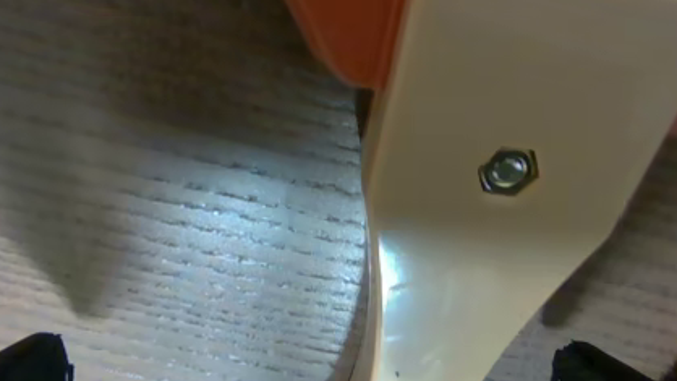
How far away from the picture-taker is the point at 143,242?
9.2cm

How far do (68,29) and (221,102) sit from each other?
0.076 ft

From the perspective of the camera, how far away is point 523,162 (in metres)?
0.064

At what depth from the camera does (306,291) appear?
9.8cm

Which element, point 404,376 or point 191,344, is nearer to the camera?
point 404,376

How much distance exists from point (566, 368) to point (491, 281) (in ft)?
0.108

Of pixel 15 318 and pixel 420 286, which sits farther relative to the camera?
pixel 15 318

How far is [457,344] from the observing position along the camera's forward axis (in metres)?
0.080

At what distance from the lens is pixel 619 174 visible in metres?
0.065

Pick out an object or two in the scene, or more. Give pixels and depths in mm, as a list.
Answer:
- cream handle [502, 247]: 70 mm

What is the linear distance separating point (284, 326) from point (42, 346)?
42mm

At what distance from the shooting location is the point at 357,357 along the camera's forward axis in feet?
0.351

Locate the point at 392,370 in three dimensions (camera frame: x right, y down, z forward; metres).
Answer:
(0.008, 0.028, 0.083)

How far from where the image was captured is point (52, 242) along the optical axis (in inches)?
3.60

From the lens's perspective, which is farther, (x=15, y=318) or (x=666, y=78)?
(x=15, y=318)

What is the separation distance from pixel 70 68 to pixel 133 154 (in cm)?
1.6

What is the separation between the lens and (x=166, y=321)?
10.2 centimetres

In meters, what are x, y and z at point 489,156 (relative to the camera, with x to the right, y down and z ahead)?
(0.018, -0.004, 0.063)
